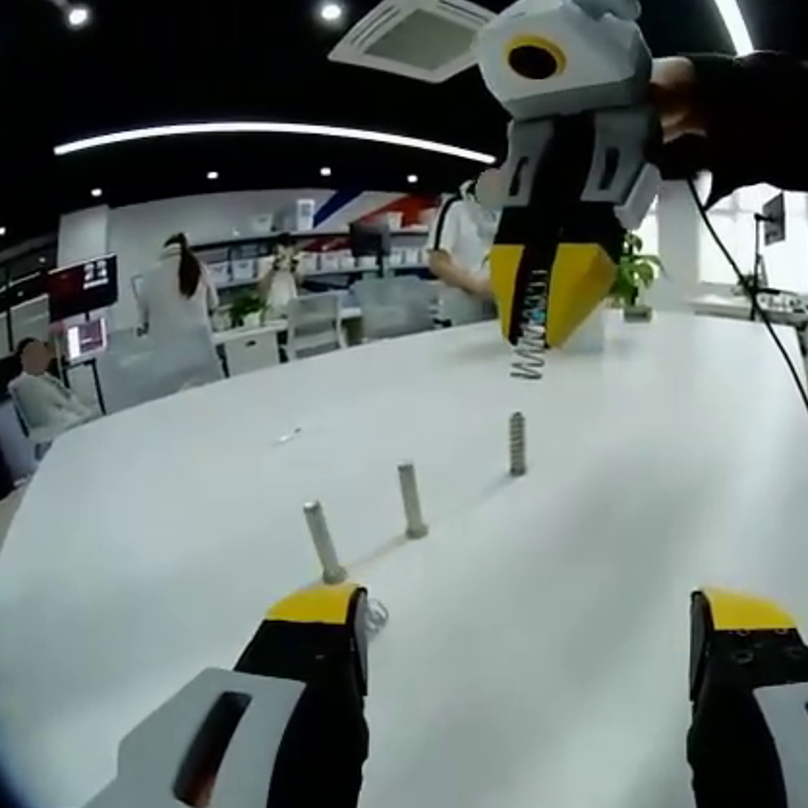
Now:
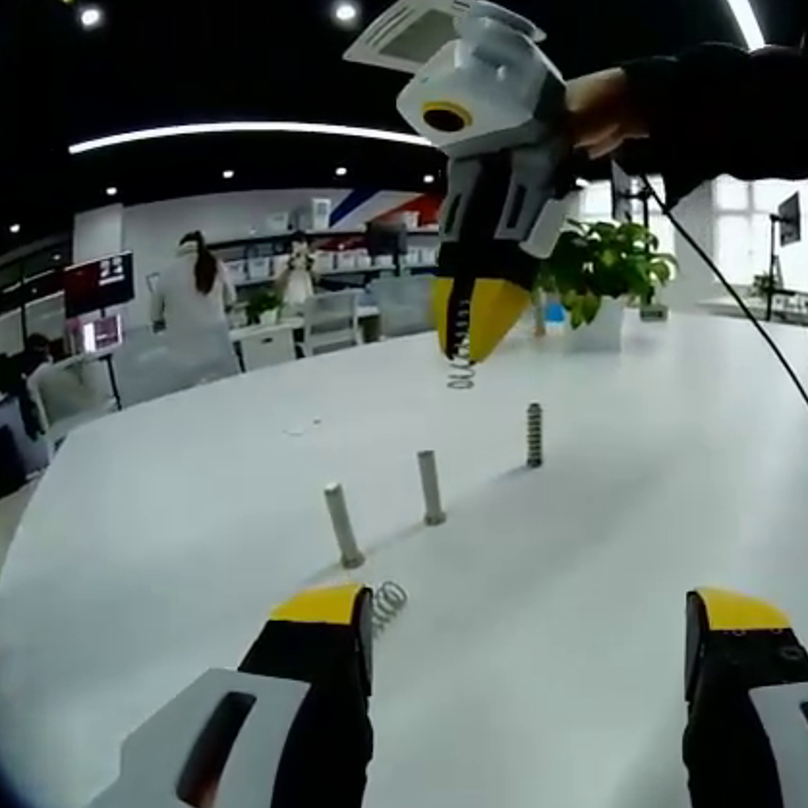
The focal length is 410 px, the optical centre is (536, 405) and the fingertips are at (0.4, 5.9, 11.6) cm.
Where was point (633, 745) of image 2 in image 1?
[630, 748]
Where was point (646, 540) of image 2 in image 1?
[634, 549]
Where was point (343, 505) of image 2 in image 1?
[322, 521]
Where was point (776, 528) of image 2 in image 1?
[765, 533]
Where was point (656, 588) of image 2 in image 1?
[646, 597]
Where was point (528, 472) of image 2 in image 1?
[512, 482]
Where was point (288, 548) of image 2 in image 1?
[270, 564]
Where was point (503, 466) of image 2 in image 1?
[486, 477]
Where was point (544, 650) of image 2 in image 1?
[531, 664]
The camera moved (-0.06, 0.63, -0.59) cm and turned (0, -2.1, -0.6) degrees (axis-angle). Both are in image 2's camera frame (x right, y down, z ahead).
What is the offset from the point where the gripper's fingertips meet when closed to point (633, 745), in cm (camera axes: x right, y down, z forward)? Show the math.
Same point in image 1: (630, 748)
Lens distortion: too large to triangulate
Depth ≈ 12.1 cm
Right of the camera ≈ 4.0 cm
Down from the camera ≈ 13.9 cm
Offset = (right, down, depth) - fingertips = (4.0, 13.9, 12.1) - (0.4, 5.9, 11.6) = (3.6, 8.0, 0.5) cm
Between the fingers? no
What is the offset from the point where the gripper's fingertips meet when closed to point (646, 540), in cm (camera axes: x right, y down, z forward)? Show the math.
Same point in image 1: (634, 549)
Lens distortion: too large to triangulate
Depth ≈ 26.2 cm
Right of the camera ≈ 7.5 cm
Down from the camera ≈ 9.2 cm
Offset = (right, down, depth) - fingertips = (7.5, 9.2, 26.2) - (0.4, 5.9, 11.6) = (7.1, 3.3, 14.6) cm
Between the fingers? no
